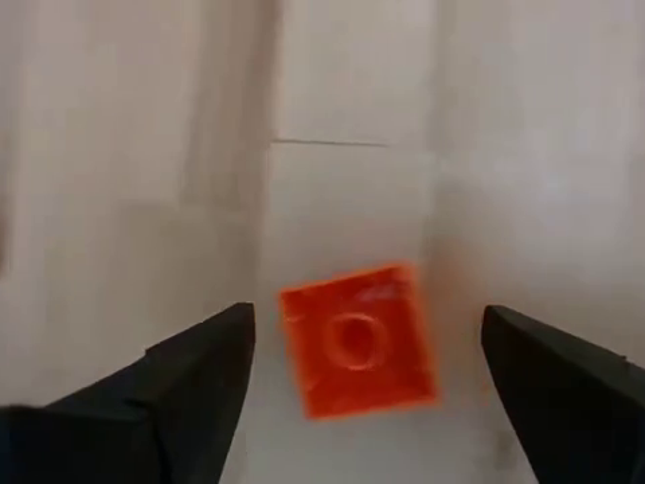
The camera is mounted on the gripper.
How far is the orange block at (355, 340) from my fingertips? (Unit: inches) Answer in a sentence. The orange block at (355, 340) sits 0.4 inches from the gripper's fingertips.
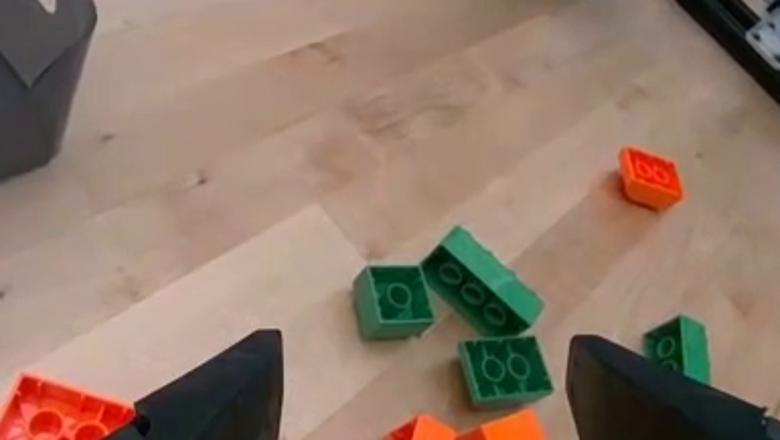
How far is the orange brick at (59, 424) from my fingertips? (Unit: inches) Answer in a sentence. The orange brick at (59, 424) sits 7.5 inches from the gripper's fingertips.
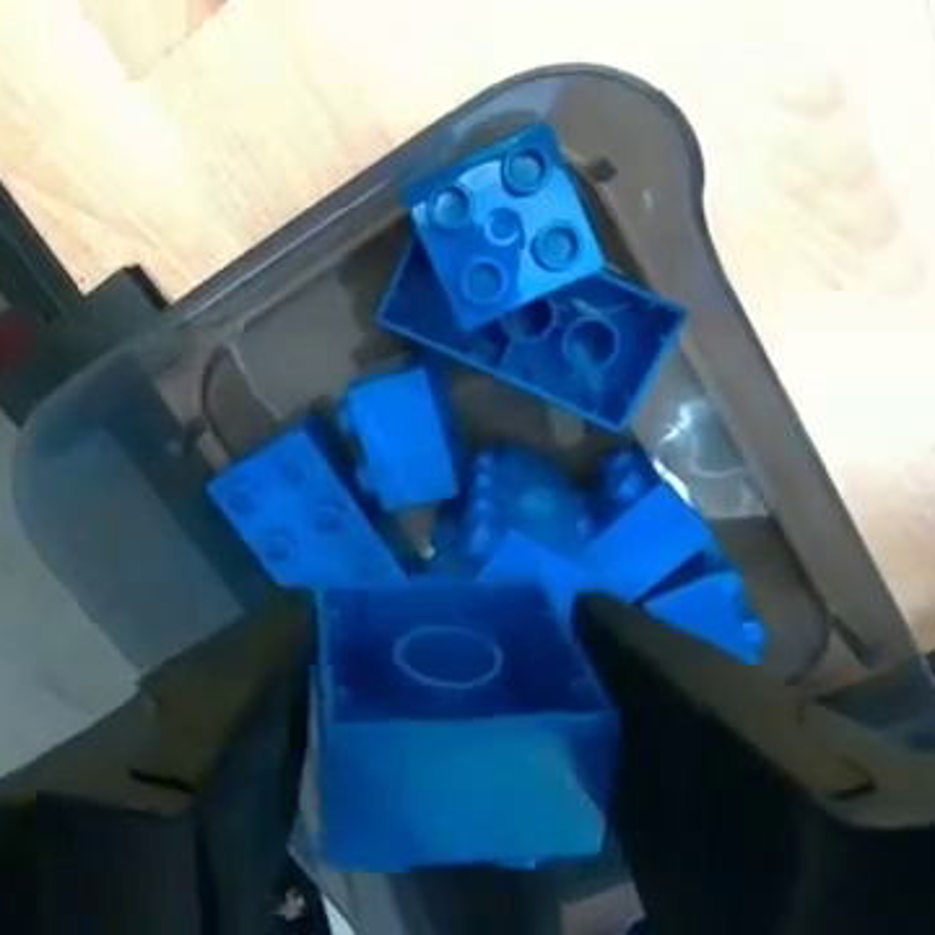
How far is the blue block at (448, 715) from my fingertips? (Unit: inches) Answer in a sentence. The blue block at (448, 715) sits 1.0 inches from the gripper's fingertips.
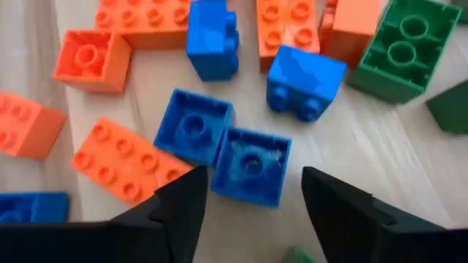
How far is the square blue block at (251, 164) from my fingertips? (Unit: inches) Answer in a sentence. The square blue block at (251, 164) sits 0.3 inches from the gripper's fingertips.
